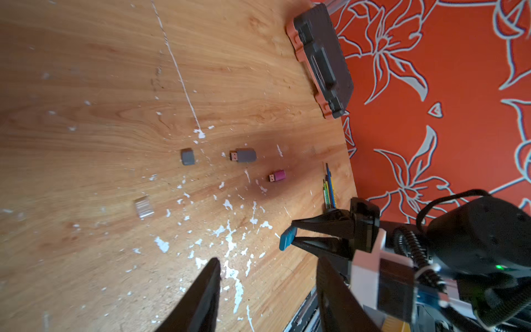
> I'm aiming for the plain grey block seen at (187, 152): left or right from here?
Left, judging by the image.
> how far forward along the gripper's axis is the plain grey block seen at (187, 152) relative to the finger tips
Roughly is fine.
That'd be 16 cm.
